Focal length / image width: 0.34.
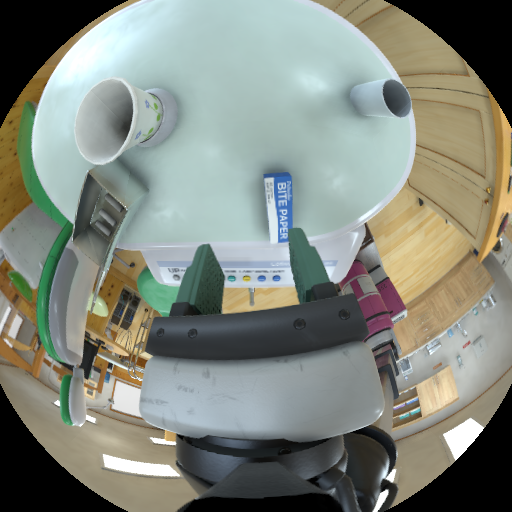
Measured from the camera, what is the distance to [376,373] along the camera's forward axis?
0.038m

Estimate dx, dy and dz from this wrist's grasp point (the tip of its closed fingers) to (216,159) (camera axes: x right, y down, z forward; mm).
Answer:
(-42, -108, 39)

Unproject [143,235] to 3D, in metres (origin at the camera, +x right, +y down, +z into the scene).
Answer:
(-0.178, -0.033, 0.232)

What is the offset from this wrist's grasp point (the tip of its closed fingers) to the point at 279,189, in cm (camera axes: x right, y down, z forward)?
(2.8, -7.3, 4.8)

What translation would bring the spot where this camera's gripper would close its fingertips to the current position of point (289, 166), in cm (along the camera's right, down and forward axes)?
(4.1, -10.2, 4.7)

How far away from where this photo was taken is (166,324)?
0.224 ft

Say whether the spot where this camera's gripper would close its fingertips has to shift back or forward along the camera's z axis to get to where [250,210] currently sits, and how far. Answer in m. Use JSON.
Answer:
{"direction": "forward", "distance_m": 0.084}

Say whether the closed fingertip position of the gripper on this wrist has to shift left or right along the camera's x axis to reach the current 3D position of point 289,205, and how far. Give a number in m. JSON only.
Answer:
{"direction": "right", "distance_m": 0.041}

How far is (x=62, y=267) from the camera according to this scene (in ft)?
0.655

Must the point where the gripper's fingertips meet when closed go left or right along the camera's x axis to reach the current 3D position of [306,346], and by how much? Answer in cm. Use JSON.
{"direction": "right", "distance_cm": 2.0}

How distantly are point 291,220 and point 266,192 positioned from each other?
0.048 meters

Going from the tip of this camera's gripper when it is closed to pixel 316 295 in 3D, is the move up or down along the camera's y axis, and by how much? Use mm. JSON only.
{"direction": "down", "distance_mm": 18}

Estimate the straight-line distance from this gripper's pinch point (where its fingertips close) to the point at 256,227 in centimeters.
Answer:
10.9

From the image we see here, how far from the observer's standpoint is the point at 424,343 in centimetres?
157.1

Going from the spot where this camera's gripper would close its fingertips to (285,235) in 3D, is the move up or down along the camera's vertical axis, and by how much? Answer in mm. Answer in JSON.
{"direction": "up", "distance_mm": 26}

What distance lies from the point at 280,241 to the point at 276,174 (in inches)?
3.46

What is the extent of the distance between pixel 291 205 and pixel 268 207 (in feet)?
0.089

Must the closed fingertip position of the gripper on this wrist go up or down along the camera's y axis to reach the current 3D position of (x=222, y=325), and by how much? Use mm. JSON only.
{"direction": "down", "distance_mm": 28}

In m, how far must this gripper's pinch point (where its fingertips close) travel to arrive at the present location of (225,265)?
0.165

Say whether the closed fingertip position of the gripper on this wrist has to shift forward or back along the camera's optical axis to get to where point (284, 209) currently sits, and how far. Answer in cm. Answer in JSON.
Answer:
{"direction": "forward", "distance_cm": 6.4}
